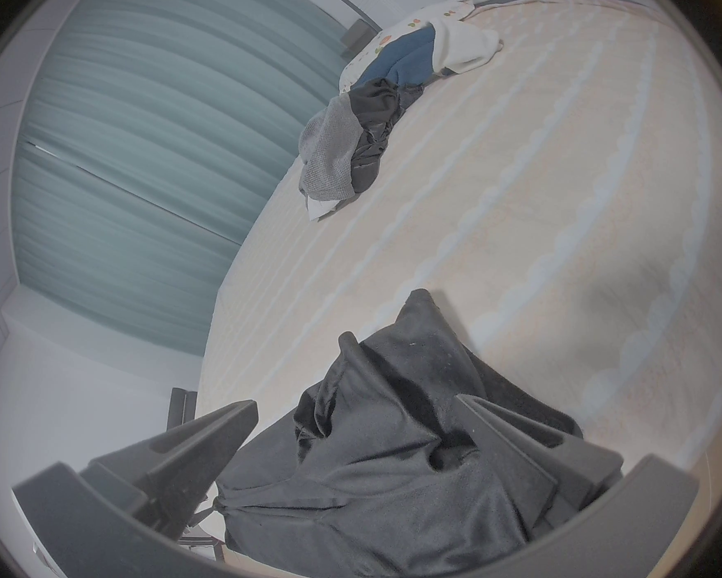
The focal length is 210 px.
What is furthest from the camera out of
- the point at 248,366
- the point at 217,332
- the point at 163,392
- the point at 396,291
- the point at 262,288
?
the point at 163,392

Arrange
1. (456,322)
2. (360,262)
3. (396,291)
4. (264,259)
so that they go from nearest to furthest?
(456,322), (396,291), (360,262), (264,259)

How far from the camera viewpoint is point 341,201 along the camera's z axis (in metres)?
0.38

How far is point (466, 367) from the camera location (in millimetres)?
128

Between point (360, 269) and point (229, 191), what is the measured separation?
146.4cm

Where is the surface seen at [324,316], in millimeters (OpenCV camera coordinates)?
(-48, 37, 280)

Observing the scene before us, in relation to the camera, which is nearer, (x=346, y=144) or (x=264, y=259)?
(x=346, y=144)

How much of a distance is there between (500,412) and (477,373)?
0.192 feet

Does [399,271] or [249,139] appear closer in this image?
[399,271]

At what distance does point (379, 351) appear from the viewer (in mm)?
183

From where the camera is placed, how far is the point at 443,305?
0.17 metres

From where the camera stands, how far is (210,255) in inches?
57.62

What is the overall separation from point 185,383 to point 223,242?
1.73 metres

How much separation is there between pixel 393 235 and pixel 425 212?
0.04 metres

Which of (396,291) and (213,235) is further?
(213,235)

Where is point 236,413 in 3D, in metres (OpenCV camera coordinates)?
(-0.049, 0.049, 0.068)

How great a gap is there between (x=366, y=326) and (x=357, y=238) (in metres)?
0.13

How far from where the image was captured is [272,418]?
0.28m

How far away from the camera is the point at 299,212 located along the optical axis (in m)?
0.55

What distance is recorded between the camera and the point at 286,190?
882mm

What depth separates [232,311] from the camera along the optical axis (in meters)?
0.78

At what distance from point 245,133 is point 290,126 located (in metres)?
0.28

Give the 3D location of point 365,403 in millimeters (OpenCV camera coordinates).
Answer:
(5, 99, 170)
